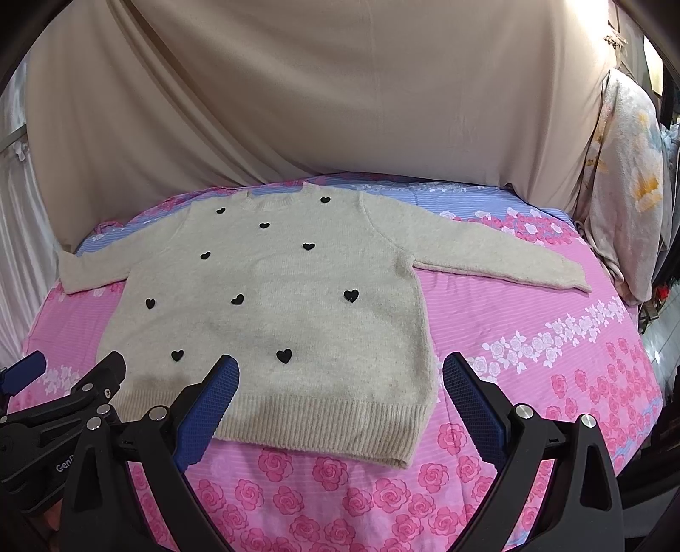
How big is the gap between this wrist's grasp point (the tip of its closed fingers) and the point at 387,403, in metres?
0.149

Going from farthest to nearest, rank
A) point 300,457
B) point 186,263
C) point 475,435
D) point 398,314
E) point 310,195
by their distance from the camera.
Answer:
point 310,195 → point 186,263 → point 398,314 → point 300,457 → point 475,435

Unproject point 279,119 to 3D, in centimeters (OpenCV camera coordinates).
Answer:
(-13.3, -36.4, 48.1)

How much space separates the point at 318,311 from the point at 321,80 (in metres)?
0.442

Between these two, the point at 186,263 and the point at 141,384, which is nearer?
the point at 141,384

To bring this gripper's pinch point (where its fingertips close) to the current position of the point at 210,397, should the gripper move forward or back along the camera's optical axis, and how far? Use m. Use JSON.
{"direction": "back", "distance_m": 0.045}

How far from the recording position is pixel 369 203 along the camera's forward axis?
1.630 feet

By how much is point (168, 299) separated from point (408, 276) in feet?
1.208

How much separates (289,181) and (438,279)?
1.488 feet

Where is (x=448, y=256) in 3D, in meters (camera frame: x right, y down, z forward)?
(0.178, -0.048, 0.404)

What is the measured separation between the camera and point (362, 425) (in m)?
0.228

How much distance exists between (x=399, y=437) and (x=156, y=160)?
786mm

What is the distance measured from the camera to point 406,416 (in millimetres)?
233

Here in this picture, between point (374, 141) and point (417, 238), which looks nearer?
point (417, 238)

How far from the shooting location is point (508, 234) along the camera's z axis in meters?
0.460

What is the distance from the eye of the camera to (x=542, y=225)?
49.7cm

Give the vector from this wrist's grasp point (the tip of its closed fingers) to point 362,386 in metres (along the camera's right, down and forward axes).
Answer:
(0.022, 0.070, 0.137)

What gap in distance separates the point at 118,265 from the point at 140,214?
0.235 metres

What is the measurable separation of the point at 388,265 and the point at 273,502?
338 mm

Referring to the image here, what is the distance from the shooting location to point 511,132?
452 millimetres

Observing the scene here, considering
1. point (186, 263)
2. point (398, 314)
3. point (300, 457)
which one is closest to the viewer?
point (300, 457)

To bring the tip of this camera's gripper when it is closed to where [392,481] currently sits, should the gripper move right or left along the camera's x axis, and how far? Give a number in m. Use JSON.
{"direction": "right", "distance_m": 0.050}

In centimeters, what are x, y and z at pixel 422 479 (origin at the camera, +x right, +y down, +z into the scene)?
(8.2, 19.2, 20.0)

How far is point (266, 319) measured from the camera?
32.3cm

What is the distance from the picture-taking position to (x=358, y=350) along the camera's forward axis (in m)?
0.300

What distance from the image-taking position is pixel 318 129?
50.5 centimetres

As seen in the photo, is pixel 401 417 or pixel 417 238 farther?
pixel 417 238
